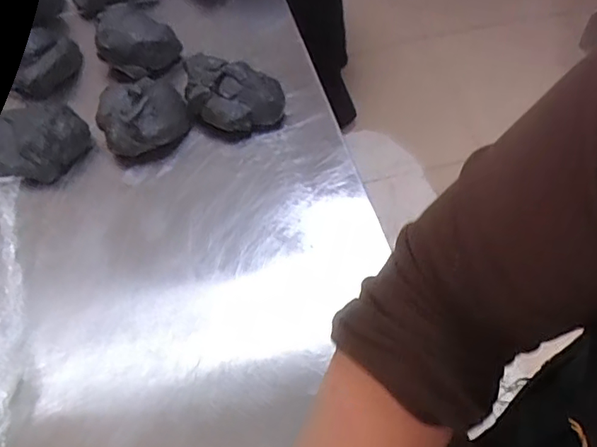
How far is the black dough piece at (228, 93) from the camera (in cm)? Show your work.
Opposite edges: (184, 93), (284, 93)
Actual span ≈ 10.0 cm
Apparent span = 284 − 184 = 100 px
Focal length ≈ 540 px
Depth = focal length × actual span ÷ apparent span = 540 × 10.0 ÷ 100 = 54.0 cm
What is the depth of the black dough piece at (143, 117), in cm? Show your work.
Opposite edges: (95, 118), (190, 118)
Actual span ≈ 9.4 cm
Apparent span = 190 − 95 = 95 px
Depth = focal length × actual span ÷ apparent span = 540 × 9.4 ÷ 95 = 53.4 cm
